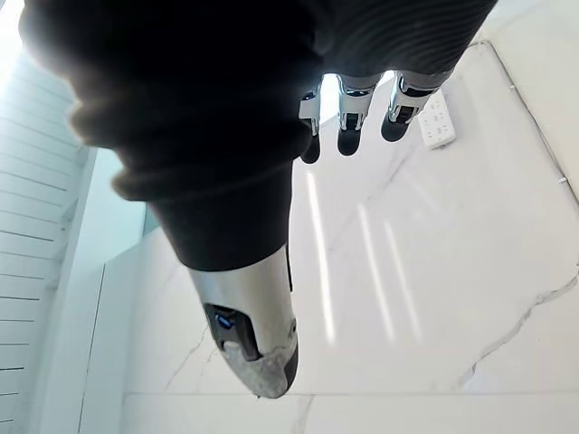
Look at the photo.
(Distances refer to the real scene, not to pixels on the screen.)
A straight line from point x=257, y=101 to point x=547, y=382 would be 71 cm long.
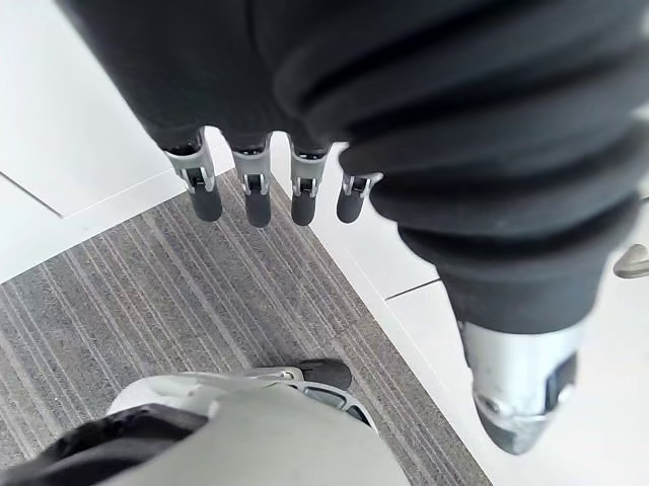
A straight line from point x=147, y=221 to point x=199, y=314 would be 22 cm long.
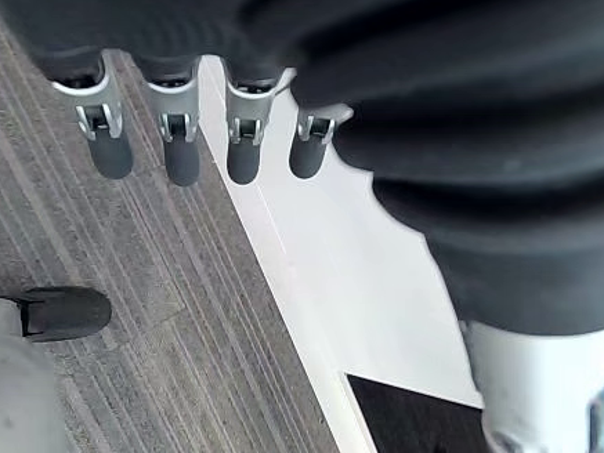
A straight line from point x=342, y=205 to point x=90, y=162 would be 35 cm long.
